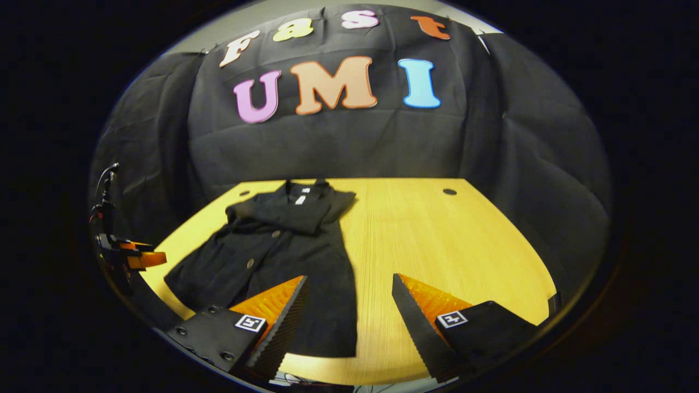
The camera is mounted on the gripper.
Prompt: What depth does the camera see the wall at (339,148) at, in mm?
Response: Somewhere near 722 millimetres.

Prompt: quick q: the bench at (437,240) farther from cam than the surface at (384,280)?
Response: yes

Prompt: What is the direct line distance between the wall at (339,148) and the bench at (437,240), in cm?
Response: About 58 centimetres.

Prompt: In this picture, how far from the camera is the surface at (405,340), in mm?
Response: Somewhere near 166 millimetres.

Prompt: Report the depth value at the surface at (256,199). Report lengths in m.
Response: 0.62 metres from the camera.

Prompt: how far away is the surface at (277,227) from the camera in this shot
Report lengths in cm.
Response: Around 42 centimetres.

